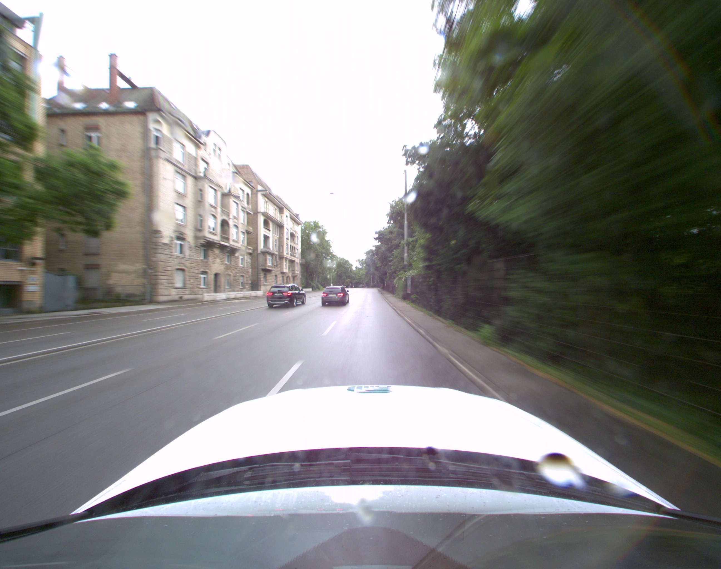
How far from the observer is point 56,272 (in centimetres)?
2562

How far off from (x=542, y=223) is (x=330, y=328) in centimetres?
762

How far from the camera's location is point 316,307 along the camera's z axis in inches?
733

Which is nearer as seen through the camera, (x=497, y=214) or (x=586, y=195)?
(x=586, y=195)

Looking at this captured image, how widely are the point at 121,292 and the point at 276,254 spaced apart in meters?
29.1

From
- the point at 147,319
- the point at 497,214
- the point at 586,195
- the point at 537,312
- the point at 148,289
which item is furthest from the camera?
the point at 148,289

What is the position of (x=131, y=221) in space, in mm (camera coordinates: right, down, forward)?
(-22046, -5737, 25428)

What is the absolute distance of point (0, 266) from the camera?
18069 millimetres

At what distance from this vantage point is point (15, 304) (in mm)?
19270

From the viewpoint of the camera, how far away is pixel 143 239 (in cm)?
2542

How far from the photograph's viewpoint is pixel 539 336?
5158 mm

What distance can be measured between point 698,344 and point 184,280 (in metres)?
34.9

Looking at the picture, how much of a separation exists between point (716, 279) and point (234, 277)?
42609mm

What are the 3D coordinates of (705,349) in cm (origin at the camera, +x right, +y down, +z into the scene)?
(417, 81, 331)

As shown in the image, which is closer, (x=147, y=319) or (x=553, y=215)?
(x=553, y=215)

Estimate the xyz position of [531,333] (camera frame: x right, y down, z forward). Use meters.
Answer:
(3.71, 1.12, 6.02)

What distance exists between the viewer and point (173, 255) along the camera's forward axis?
2724 centimetres

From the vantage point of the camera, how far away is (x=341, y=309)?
16.6 metres

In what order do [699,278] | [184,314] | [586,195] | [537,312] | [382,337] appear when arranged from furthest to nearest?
[184,314] → [382,337] → [537,312] → [699,278] → [586,195]

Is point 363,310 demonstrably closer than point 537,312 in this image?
No

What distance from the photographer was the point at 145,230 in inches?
1001

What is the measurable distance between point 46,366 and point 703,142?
945 cm

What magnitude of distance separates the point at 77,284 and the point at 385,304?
29190mm
